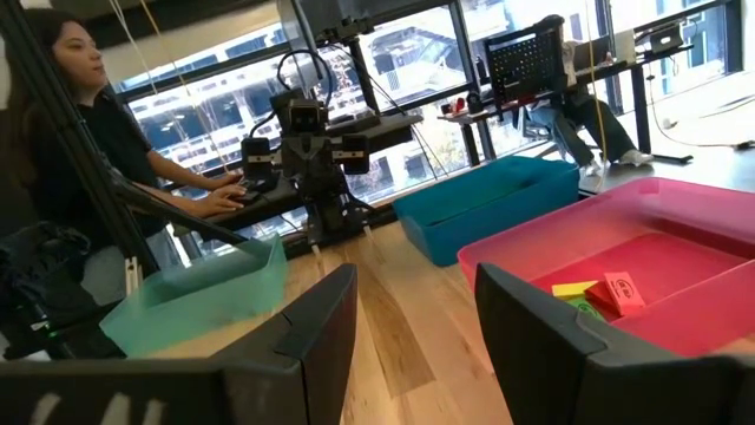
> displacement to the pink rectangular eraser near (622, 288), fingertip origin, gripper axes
right by 8.5 inches, down by 5.4 inches, forward by 8.6 inches
